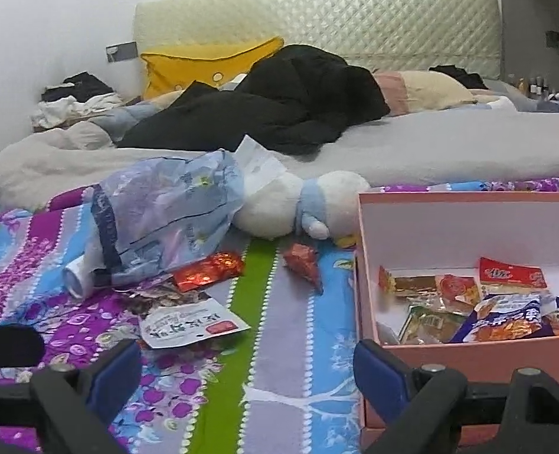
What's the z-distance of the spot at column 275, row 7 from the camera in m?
1.89
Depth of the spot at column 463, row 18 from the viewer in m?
1.84
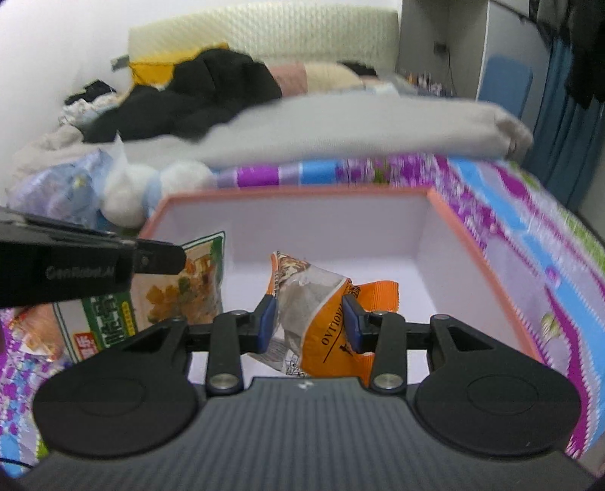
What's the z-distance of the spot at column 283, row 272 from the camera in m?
0.15
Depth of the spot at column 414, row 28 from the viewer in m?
1.45
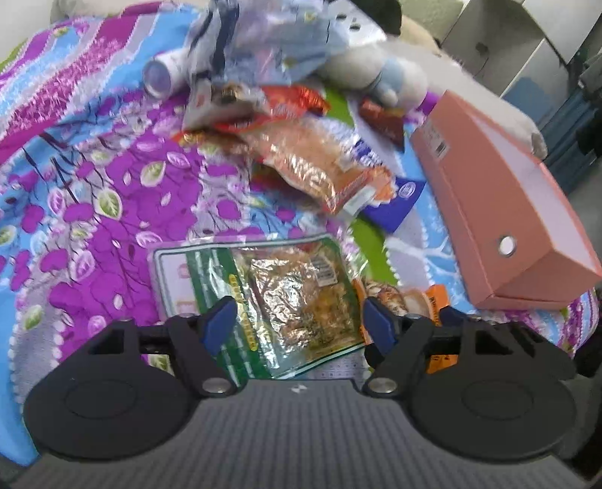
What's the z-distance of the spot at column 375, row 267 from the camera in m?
0.25
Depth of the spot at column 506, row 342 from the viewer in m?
0.07
